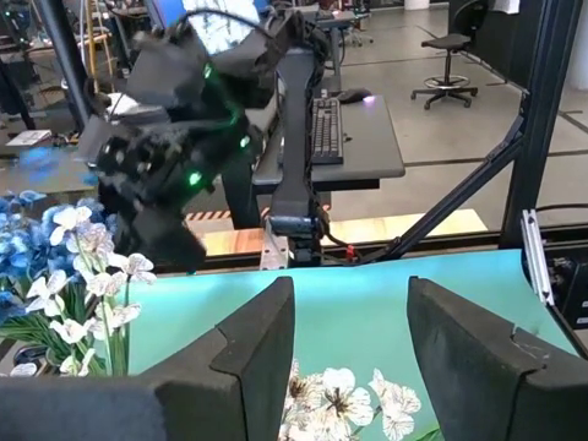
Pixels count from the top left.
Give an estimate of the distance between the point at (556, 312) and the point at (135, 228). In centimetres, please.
About 59.0cm.
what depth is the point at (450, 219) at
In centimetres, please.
About 79.4cm.
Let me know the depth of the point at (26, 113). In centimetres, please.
About 393.7cm.
